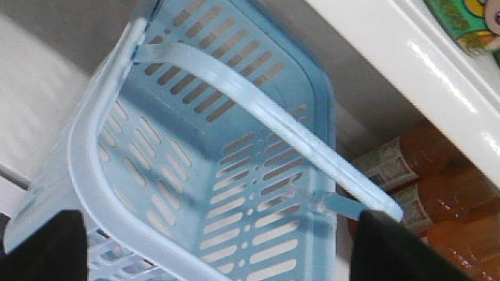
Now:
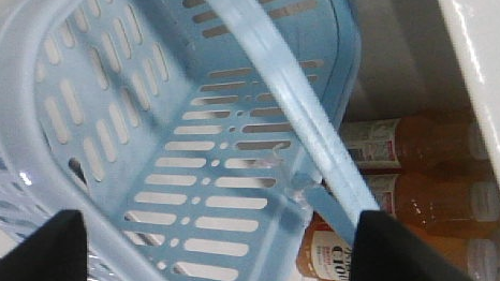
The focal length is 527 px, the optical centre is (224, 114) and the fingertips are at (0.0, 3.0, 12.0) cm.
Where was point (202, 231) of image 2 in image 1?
[256, 264]
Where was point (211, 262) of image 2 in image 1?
out of view
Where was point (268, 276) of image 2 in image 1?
[318, 273]
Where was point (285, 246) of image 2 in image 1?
[324, 248]
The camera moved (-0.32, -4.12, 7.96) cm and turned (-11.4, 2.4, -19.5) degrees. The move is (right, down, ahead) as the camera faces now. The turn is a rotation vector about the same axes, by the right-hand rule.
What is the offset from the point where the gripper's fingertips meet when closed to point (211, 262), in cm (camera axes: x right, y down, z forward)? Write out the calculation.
In image 1: out of view, so can't triangulate
Depth ≈ 31.2 cm
Right of the camera = (x - centre x) * depth / focal length = (211 - 224) * 31.2 / 527 = -0.8 cm
Down from the camera = (y - centre y) * depth / focal length = (262 - 114) * 31.2 / 527 = 8.8 cm
From the fingertips = (right, down, depth) - fingertips = (-0.8, 8.8, 31.2) - (0.0, 3.0, 12.0) = (-0.8, 5.8, 19.2) cm
Between the fingers? no
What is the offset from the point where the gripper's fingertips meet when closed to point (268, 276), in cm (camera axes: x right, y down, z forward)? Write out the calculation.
In image 1: (318, 273)
Lens distortion: small
Corrected for the turn = (318, 273) rotated by (11.4, -2.4, 19.5) degrees = (254, 182)
Shift in y = 182 - 276 = -94 px
Pixels from centre = 182 - 114 = 68 px
Depth = (focal length * move down - pixels from centre * move ahead) / shift = (527 * (-4.12) - 68 * 7.96) / (-94) = (-2171.24 - 541.28) / (-94) = -2712.52 / (-94) = 28.9 cm
Right of the camera = (x - centre x) * depth / focal length = (268 - 224) * 28.9 / 527 = 2.4 cm
Down from the camera = (y - centre y) * depth / focal length = (276 - 114) * 28.9 / 527 = 8.9 cm
From the fingertips = (right, down, depth) - fingertips = (2.4, 8.9, 28.9) - (0.0, 3.0, 12.0) = (2.4, 5.9, 16.9) cm
Between the fingers? no
